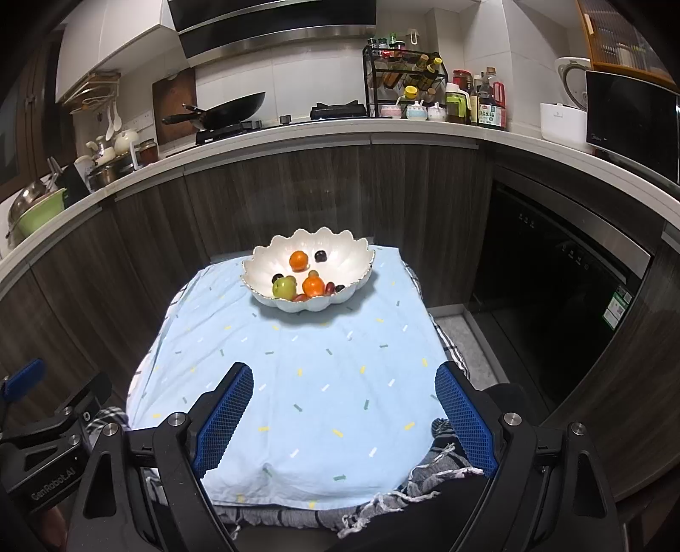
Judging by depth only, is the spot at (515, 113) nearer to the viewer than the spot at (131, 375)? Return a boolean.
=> True
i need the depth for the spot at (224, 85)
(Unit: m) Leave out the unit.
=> 0.87
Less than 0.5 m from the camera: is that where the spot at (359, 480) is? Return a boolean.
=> True
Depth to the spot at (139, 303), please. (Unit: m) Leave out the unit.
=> 0.85
